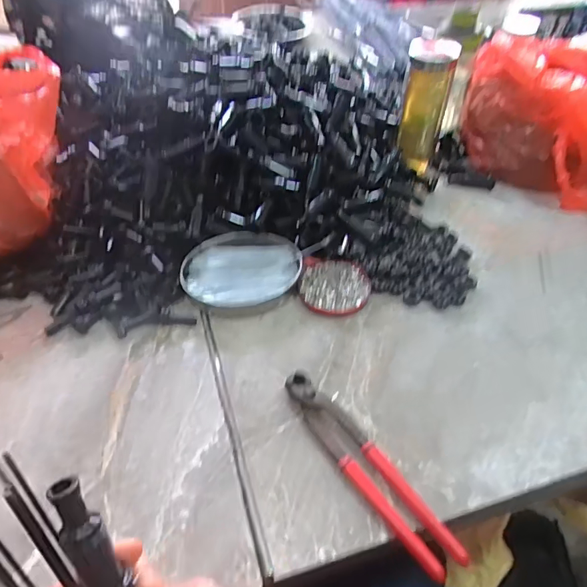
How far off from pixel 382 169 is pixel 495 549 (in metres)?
0.491

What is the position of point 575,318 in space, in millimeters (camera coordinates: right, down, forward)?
(312, 28, 520)

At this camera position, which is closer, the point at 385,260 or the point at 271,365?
the point at 271,365

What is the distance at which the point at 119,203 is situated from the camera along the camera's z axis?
1.849 feet

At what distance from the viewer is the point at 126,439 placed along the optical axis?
1.369ft

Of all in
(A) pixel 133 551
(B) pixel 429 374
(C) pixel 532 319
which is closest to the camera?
(A) pixel 133 551

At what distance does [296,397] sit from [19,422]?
0.825 ft

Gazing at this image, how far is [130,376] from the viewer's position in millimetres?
463

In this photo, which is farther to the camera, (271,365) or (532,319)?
(532,319)

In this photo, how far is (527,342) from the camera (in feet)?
1.652

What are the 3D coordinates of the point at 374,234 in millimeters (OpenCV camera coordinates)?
(102, -74, 590)

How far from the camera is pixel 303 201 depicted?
1.937ft

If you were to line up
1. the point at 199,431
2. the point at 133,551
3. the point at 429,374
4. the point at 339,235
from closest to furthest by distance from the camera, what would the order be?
the point at 133,551 → the point at 199,431 → the point at 429,374 → the point at 339,235

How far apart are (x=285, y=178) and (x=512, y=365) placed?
33.2 cm

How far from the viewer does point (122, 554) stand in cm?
23.2

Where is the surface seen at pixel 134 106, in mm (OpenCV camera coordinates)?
(-209, -246, 618)

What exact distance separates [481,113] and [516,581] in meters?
0.618

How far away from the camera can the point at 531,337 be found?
50.7 cm

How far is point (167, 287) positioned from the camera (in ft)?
1.702

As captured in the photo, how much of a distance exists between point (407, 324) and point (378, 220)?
0.538 feet

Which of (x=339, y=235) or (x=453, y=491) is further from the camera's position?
(x=339, y=235)

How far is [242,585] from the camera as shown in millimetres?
344

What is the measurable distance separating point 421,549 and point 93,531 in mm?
248
